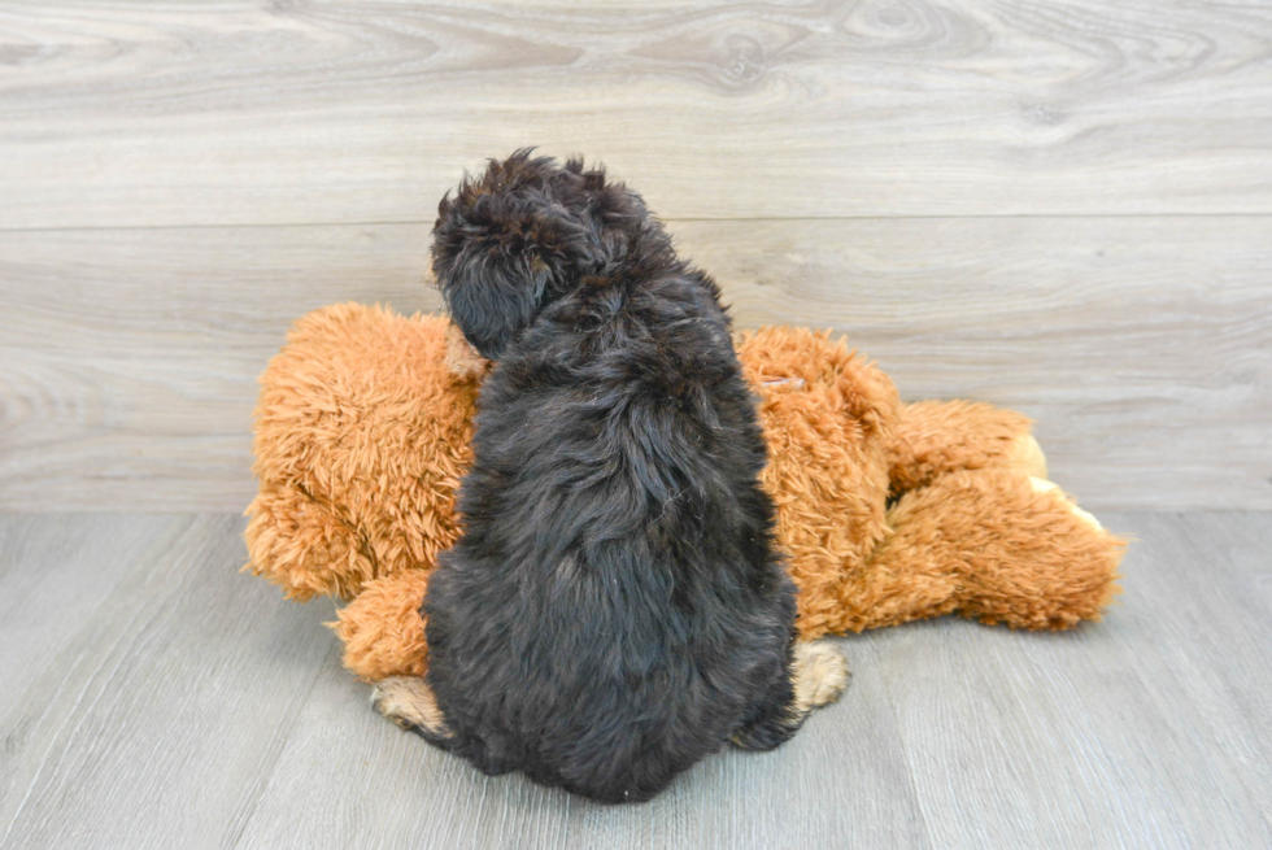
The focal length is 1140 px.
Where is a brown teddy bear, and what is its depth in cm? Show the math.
Position in the image: (822, 479)
Edges: (257, 460), (1120, 544)
Apparent size = √((1120 − 257)² + (544 − 460)²) = 867 px
True size ≈ 43.0 cm
Distance = focal length × true size / apparent size = 1140 × 43.0 / 867 = 56.5 cm
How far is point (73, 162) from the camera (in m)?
0.630
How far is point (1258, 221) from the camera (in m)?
0.629
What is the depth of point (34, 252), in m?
0.653
